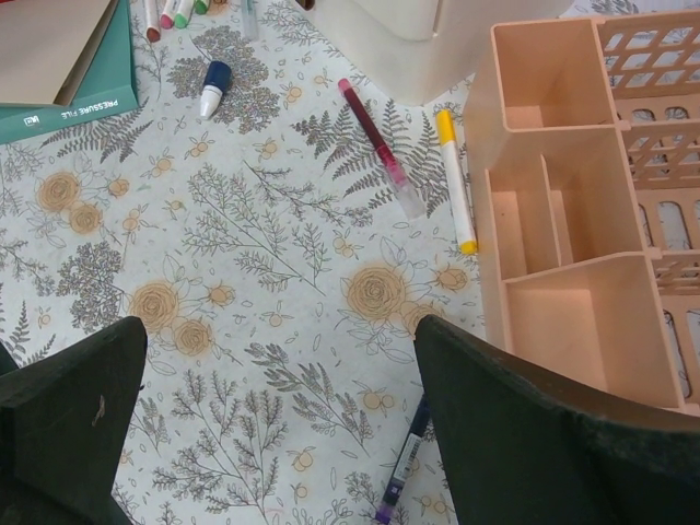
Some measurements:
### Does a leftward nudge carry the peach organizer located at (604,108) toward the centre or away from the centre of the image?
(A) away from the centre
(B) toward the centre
(B) toward the centre

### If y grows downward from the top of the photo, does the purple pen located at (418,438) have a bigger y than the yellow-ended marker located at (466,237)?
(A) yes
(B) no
(A) yes

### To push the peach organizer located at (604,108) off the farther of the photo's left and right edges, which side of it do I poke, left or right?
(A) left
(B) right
(B) right

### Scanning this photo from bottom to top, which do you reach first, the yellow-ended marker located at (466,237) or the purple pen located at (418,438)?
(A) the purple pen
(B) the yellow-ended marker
(A) the purple pen

